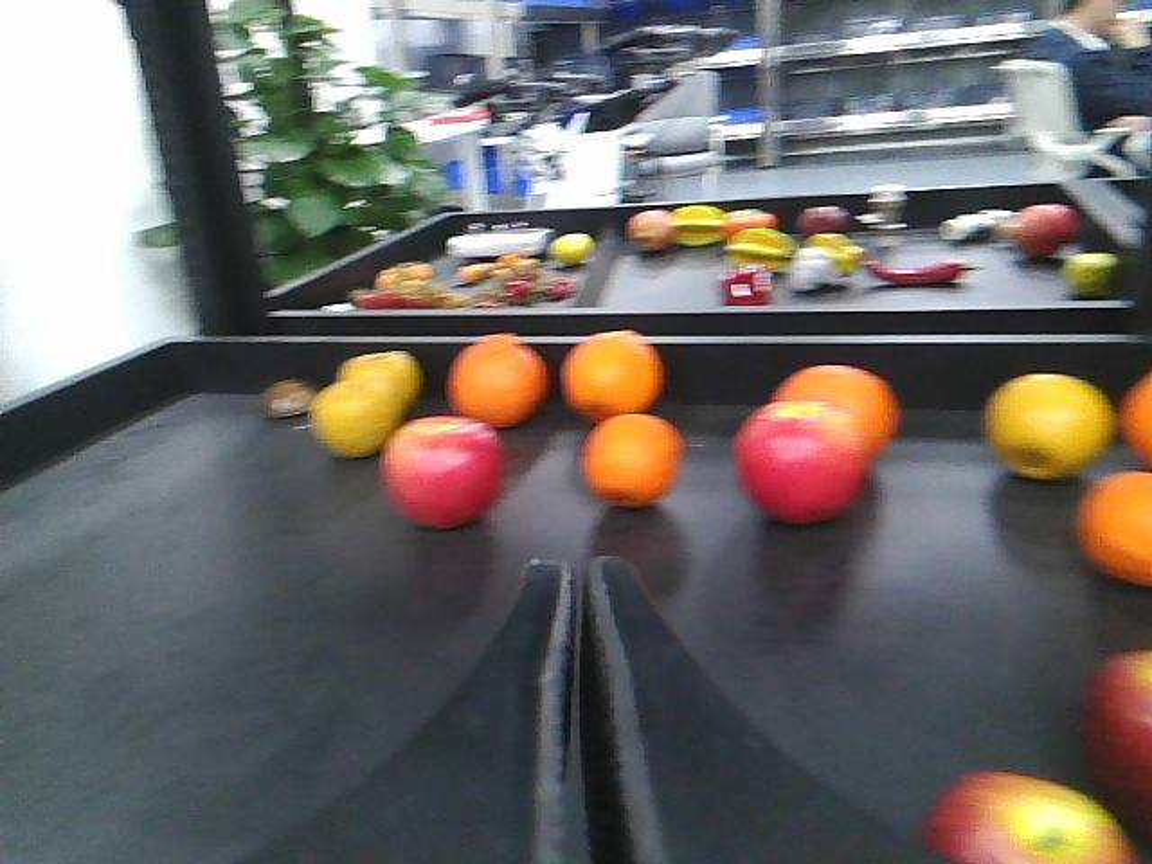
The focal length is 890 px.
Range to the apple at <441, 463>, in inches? The camera is 27.3 in from the apple at <441, 463>.
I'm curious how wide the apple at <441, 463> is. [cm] Somewhere near 9.6 cm.
